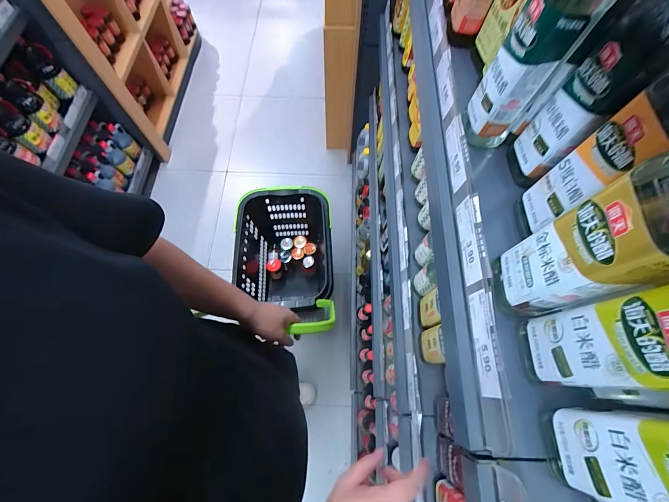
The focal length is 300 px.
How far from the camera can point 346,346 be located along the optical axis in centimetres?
147.7

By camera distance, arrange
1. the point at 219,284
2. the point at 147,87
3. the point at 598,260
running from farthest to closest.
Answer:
1. the point at 147,87
2. the point at 219,284
3. the point at 598,260

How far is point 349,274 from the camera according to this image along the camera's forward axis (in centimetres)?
160.1

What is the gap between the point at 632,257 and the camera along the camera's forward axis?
19.3 centimetres

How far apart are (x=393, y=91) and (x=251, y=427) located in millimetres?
893

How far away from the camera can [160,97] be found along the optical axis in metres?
2.201

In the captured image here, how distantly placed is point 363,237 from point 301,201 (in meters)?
0.343

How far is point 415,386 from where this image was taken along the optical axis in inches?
22.60

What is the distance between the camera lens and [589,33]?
0.919ft

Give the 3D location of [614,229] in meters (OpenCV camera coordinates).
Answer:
(0.183, -0.014, 0.199)

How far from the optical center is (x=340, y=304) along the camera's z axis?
1552 mm

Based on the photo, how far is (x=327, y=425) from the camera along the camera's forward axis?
4.366ft

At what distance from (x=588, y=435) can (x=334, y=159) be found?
194.9 centimetres

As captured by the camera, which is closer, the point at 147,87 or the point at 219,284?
the point at 219,284

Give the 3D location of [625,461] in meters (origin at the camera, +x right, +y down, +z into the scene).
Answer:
(0.197, 0.143, 0.206)

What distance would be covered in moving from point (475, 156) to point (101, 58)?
180.4 centimetres

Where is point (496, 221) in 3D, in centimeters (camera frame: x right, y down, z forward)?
(22.9, -4.2, 42.9)

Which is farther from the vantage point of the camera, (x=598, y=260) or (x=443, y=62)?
(x=443, y=62)

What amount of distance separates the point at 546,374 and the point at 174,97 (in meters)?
2.641

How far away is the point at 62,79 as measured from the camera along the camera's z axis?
138.0cm

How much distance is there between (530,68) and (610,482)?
364mm

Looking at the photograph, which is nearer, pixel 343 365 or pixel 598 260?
pixel 598 260

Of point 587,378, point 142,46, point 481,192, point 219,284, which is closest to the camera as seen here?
point 587,378
